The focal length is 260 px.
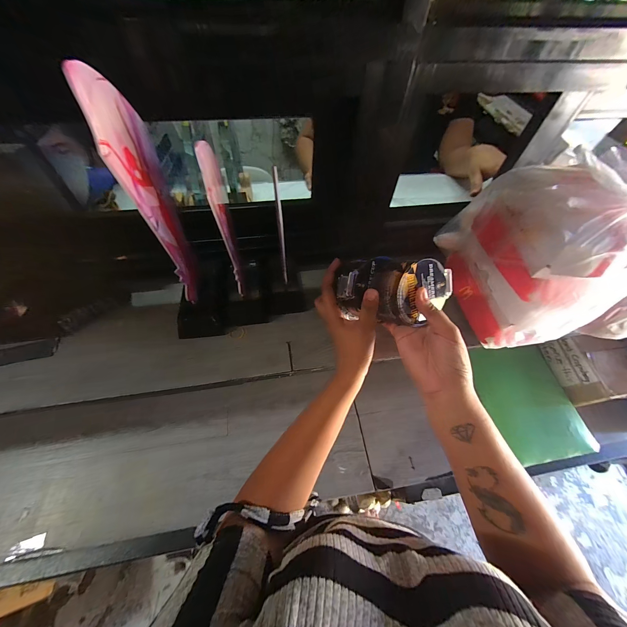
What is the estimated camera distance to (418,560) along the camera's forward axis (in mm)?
224

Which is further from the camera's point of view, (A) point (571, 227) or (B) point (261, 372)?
(B) point (261, 372)

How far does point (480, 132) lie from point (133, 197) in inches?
56.43

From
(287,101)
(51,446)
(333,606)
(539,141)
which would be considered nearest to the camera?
(333,606)

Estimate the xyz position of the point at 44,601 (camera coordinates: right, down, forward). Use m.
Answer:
(-1.091, 1.166, 1.071)

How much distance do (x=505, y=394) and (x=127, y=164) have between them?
79.9 centimetres

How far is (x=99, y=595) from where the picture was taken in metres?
1.066

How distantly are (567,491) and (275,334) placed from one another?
165.3cm

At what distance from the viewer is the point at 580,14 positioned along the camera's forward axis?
282 millimetres

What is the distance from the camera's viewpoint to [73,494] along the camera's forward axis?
53.4 cm

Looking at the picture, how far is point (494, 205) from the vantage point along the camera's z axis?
14.79 inches

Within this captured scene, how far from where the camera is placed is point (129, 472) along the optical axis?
0.565 meters

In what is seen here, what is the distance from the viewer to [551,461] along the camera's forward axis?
22.31 inches

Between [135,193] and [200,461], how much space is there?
562 mm

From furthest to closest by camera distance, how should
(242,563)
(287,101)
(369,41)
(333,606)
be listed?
1. (287,101)
2. (369,41)
3. (242,563)
4. (333,606)

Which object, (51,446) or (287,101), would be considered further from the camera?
(51,446)

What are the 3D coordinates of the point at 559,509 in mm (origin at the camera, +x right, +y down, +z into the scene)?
(1107, 881, 1188)

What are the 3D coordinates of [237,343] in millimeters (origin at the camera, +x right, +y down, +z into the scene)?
(-115, 46, 404)

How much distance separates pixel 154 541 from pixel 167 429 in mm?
209

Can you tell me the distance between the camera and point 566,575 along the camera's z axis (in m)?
0.253

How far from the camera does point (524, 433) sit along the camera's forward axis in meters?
0.592

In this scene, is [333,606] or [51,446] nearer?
[333,606]

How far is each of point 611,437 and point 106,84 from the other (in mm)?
1153
